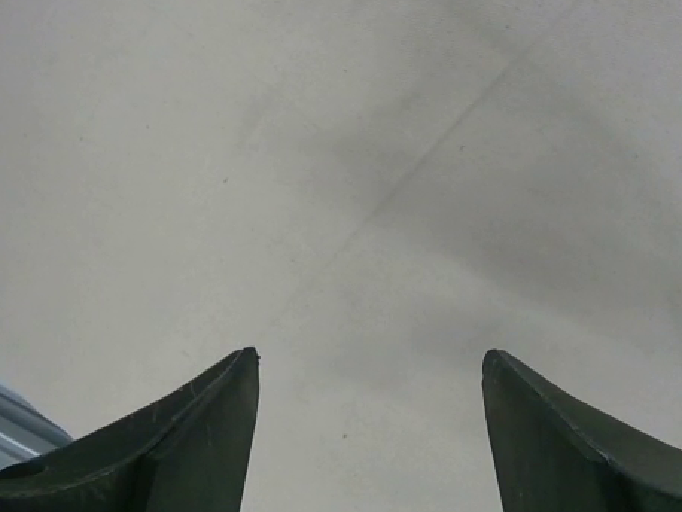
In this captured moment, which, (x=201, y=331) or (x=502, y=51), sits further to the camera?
(x=201, y=331)

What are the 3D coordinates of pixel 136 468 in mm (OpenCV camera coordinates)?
(-27, 28, 77)

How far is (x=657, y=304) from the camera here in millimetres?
178

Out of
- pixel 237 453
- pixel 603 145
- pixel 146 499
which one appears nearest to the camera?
pixel 146 499

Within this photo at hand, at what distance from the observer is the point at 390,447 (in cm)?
24.4

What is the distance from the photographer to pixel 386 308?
0.217m

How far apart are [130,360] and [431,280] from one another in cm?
15.9

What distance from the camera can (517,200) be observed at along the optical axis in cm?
18.3

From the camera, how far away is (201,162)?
0.222 meters

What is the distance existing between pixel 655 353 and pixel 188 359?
19.2cm

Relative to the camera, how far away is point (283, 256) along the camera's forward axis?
225mm

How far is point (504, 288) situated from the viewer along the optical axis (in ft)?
0.642

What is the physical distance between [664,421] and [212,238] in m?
0.179

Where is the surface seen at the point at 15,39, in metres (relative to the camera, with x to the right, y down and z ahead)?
(-0.122, -0.081, 0.232)

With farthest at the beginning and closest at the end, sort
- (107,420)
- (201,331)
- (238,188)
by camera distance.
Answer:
1. (107,420)
2. (201,331)
3. (238,188)

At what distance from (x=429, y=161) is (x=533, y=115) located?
1.38 inches

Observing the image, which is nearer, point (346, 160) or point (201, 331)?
point (346, 160)

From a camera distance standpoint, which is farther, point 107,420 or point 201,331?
point 107,420

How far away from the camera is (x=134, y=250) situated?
0.828ft

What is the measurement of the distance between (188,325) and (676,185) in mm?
195

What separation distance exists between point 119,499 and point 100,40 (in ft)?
0.627

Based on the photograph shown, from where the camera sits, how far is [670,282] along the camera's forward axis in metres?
0.174

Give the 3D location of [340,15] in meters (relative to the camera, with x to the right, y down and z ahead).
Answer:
(0.000, -0.072, 0.182)
